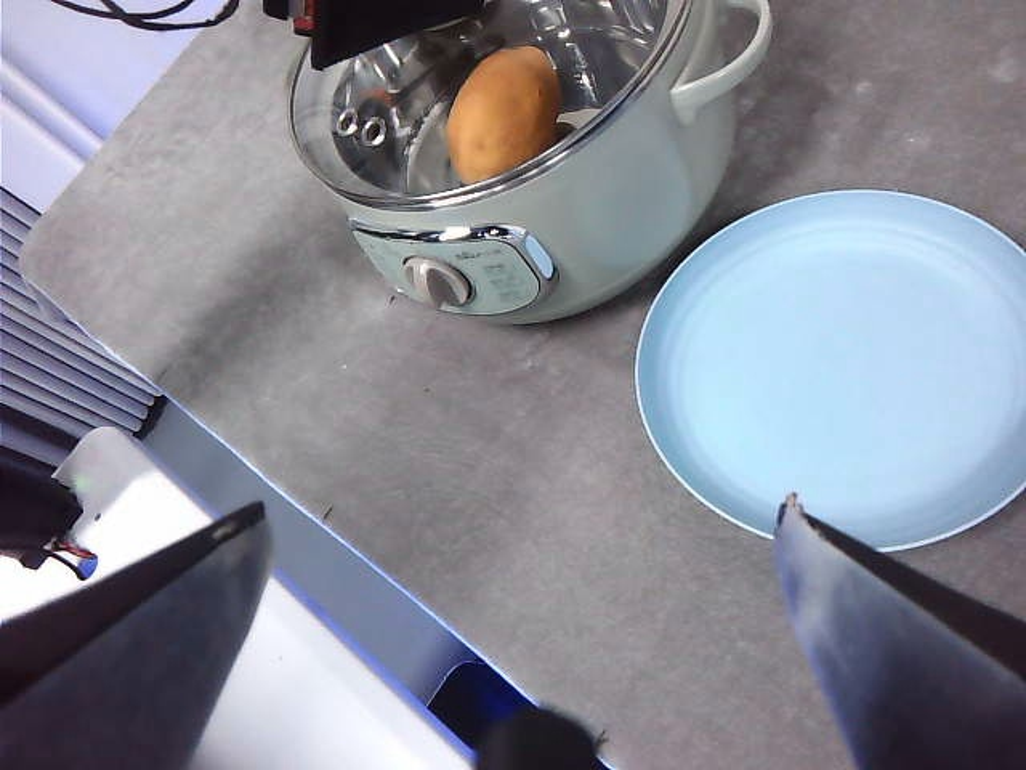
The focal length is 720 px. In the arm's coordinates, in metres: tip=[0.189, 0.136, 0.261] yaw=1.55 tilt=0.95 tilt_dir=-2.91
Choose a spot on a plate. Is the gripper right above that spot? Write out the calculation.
Plate: at (831, 353)
Spot straight below the gripper: (696, 701)
Gap right in the image ≈ 0.092 m
Gap up in the image ≈ 0.165 m
Image right, in the arm's axes = (cos(yaw), sin(yaw)) = (cos(1.55), sin(1.55)) = (0.021, 1.000)
Image up, in the arm's axes = (-sin(yaw), cos(yaw)) = (-1.000, 0.021)
Move = gap right × image right + gap up × image up = 0.092 × (0.021, 1.000) + 0.165 × (-1.000, 0.021) = (-0.163, 0.095) m
Target = tip + move = (0.189, 0.136) + (-0.163, 0.095) = (0.026, 0.231) m
Distance to move = √((-0.163)² + 0.095²) = 0.189 m
Lined up (within 0.02 m)? 0.189 ≥ 0.02, so no
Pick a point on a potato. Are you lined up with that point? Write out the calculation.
Potato: at (504, 113)
Spot straight below the gripper: (696, 701)
Gap right in the image ≈ -0.060 m
Gap up in the image ≈ 0.299 m
Image right, in the arm's axes = (cos(yaw), sin(yaw)) = (cos(1.55), sin(1.55)) = (0.021, 1.000)
Image up, in the arm's axes = (-sin(yaw), cos(yaw)) = (-1.000, 0.021)
Move = gap right × image right + gap up × image up = -0.060 × (0.021, 1.000) + 0.299 × (-1.000, 0.021) = (-0.300, -0.054) m
Target = tip + move = (0.189, 0.136) + (-0.300, -0.054) = (-0.111, 0.082) m
Distance to move = √((-0.300)² + (-0.054)²) = 0.305 m
Lined up (within 0.02 m)? 0.305 ≥ 0.02, so no
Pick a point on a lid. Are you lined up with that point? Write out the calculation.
Lid: at (369, 113)
Spot straight below the gripper: (696, 701)
Gap right in the image ≈ -0.154 m
Gap up in the image ≈ 0.338 m
Image right, in the arm's axes = (cos(yaw), sin(yaw)) = (cos(1.55), sin(1.55)) = (0.021, 1.000)
Image up, in the arm's axes = (-sin(yaw), cos(yaw)) = (-1.000, 0.021)
Move = gap right × image right + gap up × image up = -0.154 × (0.021, 1.000) + 0.338 × (-1.000, 0.021) = (-0.341, -0.147) m
Target = tip + move = (0.189, 0.136) + (-0.341, -0.147) = (-0.152, -0.011) m
Distance to move = √((-0.341)² + (-0.147)²) = 0.371 m
Lined up (within 0.02 m)? 0.371 ≥ 0.02, so no
